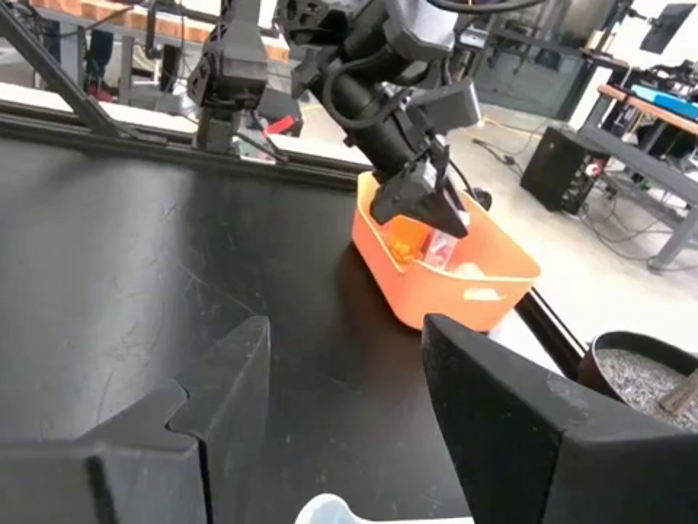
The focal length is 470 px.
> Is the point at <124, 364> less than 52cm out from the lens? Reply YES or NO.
YES
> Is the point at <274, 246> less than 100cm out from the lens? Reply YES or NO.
YES
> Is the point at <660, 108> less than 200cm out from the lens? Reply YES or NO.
NO
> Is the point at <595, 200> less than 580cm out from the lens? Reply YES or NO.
YES
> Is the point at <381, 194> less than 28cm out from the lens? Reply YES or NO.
NO
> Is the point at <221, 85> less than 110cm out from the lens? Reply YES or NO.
YES
